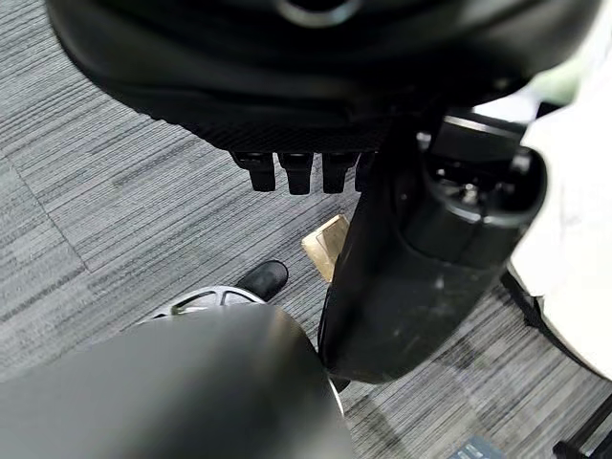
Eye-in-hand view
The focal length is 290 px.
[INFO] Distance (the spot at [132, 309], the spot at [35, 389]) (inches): 21.7
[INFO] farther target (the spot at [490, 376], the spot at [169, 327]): spot at [490, 376]
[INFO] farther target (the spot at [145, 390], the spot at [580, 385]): spot at [580, 385]
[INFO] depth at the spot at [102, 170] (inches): 21.4
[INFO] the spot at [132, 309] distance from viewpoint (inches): 21.4
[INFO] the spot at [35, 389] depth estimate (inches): 2.9
